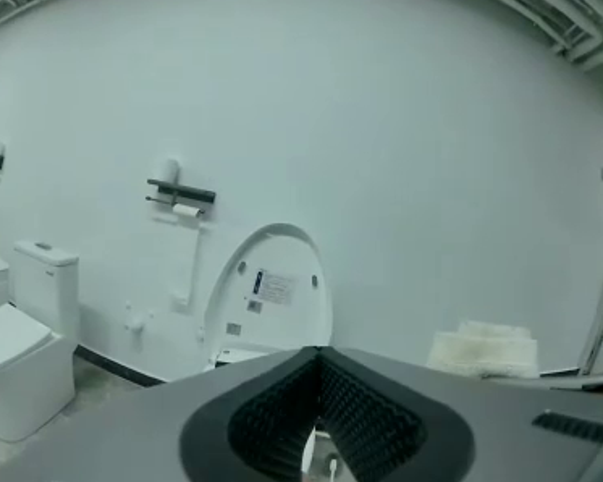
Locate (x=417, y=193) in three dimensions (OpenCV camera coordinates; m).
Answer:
(0.499, -0.204, 0.968)

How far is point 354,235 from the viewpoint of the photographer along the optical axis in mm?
991

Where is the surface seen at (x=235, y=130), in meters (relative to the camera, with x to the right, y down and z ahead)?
(-0.290, -0.477, 0.982)

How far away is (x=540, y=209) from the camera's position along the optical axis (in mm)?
943

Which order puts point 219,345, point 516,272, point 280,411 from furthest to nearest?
point 516,272 → point 219,345 → point 280,411

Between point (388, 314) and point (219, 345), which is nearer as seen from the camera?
point (219, 345)

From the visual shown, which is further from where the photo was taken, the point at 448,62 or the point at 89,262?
the point at 89,262

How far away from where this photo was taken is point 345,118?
0.961 metres

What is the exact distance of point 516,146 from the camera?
0.927 metres

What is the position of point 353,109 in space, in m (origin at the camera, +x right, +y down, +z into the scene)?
(0.220, -0.570, 0.956)

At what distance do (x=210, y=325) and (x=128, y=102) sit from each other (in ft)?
3.775

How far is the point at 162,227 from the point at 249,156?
505 millimetres

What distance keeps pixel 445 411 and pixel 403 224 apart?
1011 mm

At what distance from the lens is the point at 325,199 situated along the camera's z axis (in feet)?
3.237

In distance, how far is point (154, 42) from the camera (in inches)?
37.91

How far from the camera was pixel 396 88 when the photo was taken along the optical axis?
941mm

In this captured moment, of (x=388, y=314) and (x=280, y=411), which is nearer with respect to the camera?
(x=280, y=411)

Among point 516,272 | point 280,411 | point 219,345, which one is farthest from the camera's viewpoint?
point 516,272

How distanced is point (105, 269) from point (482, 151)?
192.6cm

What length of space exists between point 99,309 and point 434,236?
5.551ft

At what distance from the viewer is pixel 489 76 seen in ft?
2.977

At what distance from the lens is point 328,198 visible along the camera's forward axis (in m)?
0.985

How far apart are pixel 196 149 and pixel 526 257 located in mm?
1681
